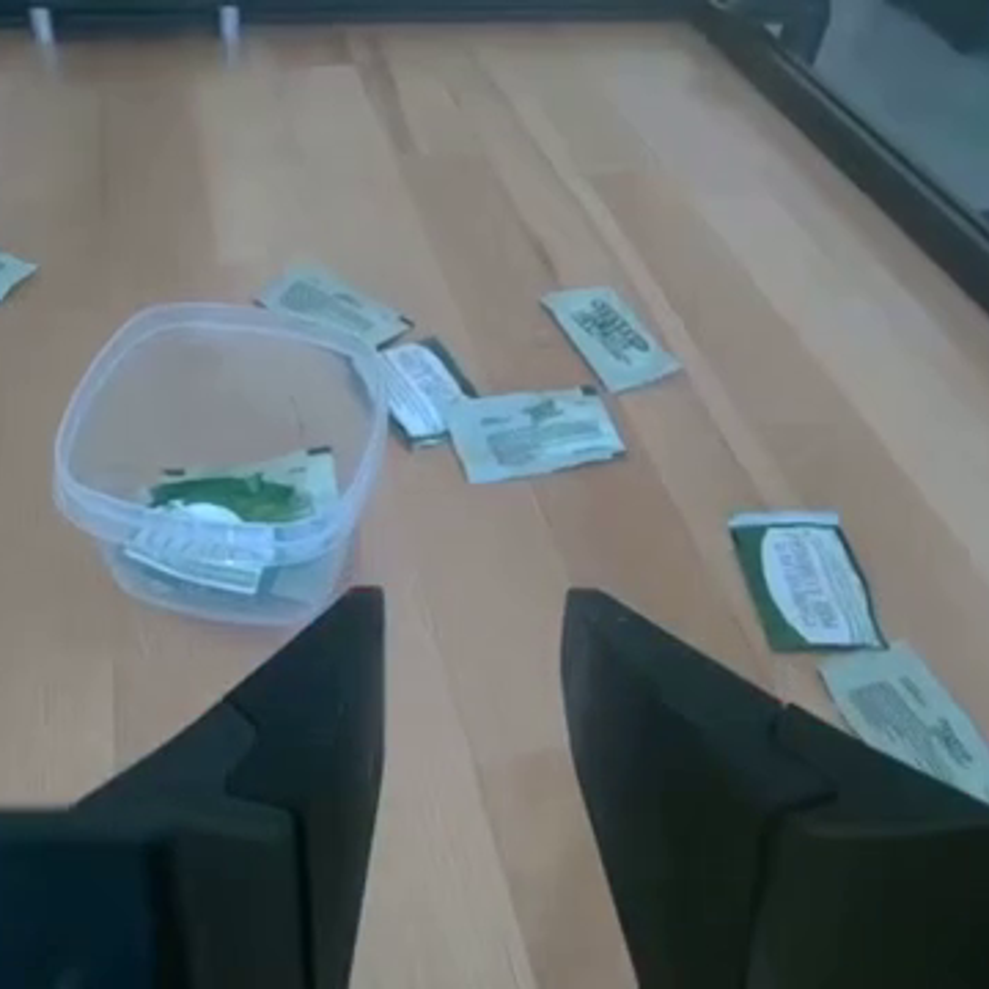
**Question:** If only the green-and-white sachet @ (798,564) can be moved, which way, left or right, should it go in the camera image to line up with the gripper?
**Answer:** left

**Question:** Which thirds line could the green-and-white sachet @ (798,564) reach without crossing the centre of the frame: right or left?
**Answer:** right

